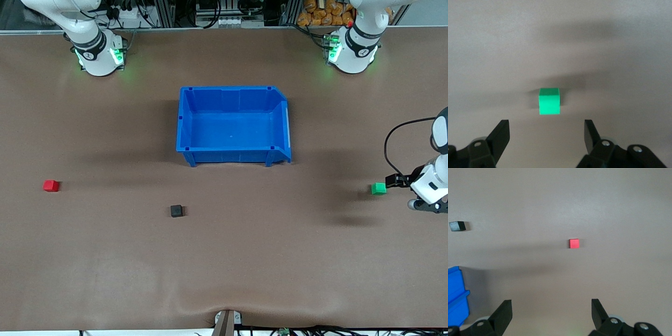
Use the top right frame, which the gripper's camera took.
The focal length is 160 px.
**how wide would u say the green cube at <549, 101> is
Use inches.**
approximately 1.4 inches

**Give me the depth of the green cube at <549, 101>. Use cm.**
approximately 25.2 centimeters

